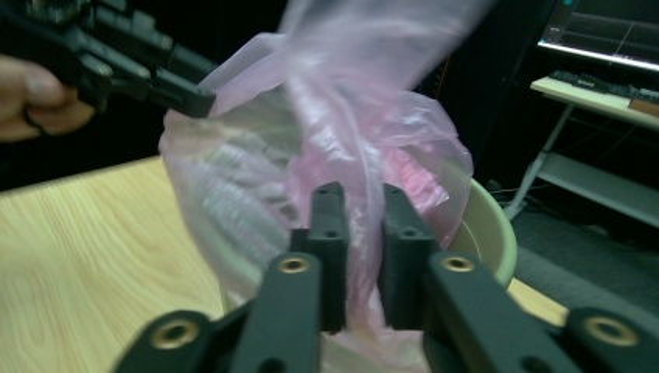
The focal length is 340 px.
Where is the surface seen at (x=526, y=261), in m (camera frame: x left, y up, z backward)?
(-0.905, -0.346, -1.540)

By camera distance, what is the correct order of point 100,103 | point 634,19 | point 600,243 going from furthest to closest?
point 600,243, point 634,19, point 100,103

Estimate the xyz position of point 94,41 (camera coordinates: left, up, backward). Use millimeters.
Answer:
(151, 93, -216)

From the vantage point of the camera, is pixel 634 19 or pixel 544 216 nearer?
pixel 634 19

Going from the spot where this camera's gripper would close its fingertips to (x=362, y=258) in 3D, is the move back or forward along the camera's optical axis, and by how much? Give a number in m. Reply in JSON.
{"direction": "back", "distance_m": 0.029}

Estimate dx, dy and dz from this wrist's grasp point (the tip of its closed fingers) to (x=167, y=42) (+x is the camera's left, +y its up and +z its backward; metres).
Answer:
(0.128, 0.113, -0.136)

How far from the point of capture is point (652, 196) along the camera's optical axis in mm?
1524

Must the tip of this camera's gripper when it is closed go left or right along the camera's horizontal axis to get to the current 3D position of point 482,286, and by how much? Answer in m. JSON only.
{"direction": "right", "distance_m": 0.019}

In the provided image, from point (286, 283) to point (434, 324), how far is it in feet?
0.098

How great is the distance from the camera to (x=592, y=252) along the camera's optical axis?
1.676m

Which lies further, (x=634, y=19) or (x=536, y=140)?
(x=536, y=140)

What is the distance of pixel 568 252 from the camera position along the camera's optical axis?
1646mm

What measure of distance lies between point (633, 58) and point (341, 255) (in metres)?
1.838

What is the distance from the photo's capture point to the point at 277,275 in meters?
0.064

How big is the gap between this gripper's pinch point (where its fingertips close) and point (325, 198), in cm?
2.4

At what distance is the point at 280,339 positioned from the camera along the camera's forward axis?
4.9 centimetres

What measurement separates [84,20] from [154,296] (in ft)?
0.877

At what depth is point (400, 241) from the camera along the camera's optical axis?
0.072m

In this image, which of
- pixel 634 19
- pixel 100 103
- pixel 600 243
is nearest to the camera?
pixel 100 103

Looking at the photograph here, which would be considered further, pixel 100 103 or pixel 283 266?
pixel 100 103

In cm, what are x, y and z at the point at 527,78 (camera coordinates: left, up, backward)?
(-89.1, 48.4, -150.4)

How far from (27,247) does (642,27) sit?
194.4 cm

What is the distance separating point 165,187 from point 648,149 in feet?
6.517

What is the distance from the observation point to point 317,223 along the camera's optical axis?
0.079m

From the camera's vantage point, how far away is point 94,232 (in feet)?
1.400

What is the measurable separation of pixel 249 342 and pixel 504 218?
22.5 cm

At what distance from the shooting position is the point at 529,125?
5.785ft
